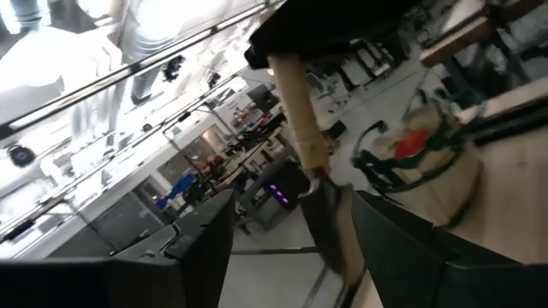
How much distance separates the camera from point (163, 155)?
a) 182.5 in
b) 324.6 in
a) 182.5 in
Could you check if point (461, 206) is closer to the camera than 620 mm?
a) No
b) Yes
b) Yes
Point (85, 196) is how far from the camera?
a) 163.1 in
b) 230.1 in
a) 163.1 in
